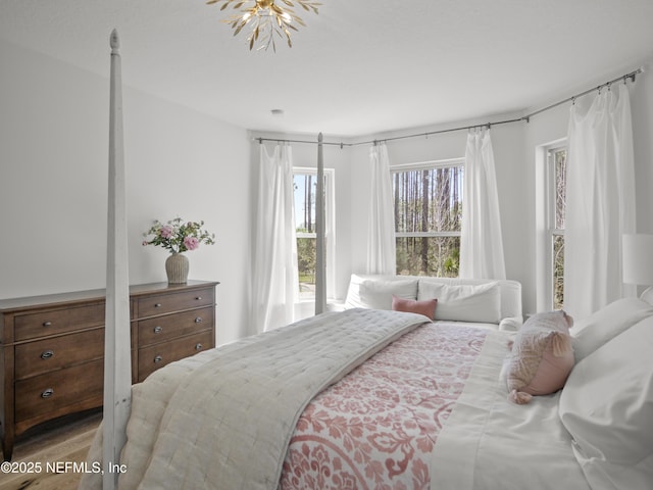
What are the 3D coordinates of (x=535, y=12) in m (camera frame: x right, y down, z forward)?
(1.18, -1.31, 2.22)

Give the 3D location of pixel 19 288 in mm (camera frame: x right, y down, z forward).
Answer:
(-2027, 287, 2598)

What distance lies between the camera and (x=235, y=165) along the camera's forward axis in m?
4.41

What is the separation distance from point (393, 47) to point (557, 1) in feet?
3.10

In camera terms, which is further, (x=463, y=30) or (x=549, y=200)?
(x=549, y=200)

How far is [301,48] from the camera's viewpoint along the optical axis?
104 inches

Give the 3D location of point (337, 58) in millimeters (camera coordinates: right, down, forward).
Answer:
(76, -1319, 2783)

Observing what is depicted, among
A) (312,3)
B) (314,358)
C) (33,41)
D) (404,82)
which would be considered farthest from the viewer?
(404,82)

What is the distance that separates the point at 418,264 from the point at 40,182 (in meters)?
3.66

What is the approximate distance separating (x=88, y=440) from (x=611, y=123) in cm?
422

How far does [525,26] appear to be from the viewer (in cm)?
236

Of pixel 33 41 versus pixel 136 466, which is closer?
pixel 136 466

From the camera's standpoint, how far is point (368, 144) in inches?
189

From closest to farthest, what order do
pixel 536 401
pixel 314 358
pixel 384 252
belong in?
pixel 536 401 < pixel 314 358 < pixel 384 252

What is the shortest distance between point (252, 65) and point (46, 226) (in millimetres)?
1853

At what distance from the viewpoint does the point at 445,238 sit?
447 cm

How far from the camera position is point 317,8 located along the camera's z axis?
221cm

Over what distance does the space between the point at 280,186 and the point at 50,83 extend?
234 centimetres

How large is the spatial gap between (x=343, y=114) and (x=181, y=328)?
2.56m

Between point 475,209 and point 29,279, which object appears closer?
point 29,279

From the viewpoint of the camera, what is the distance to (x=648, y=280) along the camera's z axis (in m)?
2.11

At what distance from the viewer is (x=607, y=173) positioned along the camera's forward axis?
2934 mm

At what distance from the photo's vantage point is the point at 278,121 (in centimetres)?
424
